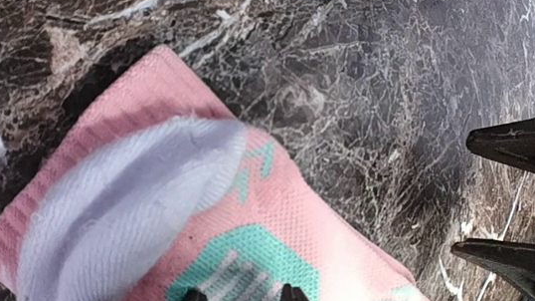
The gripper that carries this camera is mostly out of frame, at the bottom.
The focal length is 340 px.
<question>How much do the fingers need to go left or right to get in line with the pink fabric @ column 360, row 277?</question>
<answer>Relative to the jaws, the side-to-side position of the pink fabric @ column 360, row 277 is 43 millimeters to the right.</answer>
